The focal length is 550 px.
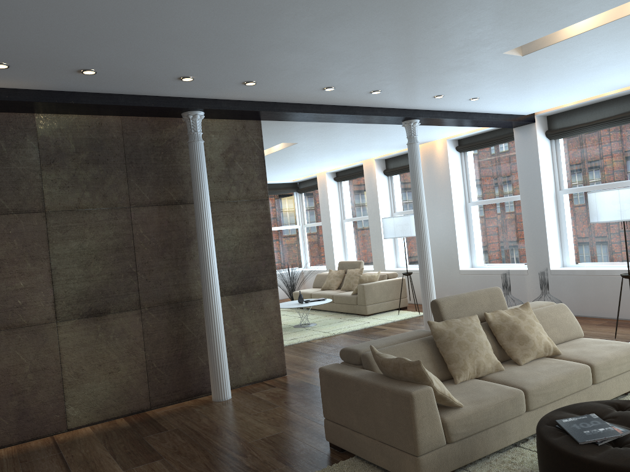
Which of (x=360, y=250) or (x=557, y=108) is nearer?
(x=557, y=108)

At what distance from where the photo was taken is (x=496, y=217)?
9311 millimetres

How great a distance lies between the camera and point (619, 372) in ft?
14.0

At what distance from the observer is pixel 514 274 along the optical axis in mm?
8715

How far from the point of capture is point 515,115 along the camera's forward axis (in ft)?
26.0

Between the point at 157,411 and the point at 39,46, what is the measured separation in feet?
11.2

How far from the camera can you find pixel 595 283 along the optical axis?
7593 mm

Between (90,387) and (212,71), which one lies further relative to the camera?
(90,387)

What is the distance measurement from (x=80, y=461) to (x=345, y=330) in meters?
4.91

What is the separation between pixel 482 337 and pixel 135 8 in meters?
3.27

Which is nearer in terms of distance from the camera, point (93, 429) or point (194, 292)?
point (93, 429)

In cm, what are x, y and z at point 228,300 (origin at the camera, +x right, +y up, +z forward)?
(-93, -69, 584)

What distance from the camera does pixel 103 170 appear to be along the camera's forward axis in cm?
523

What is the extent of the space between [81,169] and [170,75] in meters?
1.34

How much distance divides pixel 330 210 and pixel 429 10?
9.30 meters

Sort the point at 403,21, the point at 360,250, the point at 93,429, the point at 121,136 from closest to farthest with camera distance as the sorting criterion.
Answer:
the point at 403,21 < the point at 93,429 < the point at 121,136 < the point at 360,250

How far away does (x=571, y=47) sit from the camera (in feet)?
16.1

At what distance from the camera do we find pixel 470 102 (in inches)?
268

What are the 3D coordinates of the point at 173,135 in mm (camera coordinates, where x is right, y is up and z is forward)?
(-1459, 1035, 5613)

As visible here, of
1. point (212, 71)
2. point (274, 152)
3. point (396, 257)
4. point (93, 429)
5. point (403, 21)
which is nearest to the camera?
point (403, 21)

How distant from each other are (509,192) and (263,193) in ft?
15.9

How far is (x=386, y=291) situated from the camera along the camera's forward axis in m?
9.91

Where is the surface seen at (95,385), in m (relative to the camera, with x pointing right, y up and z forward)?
(-2.05, -1.40, 5.09)
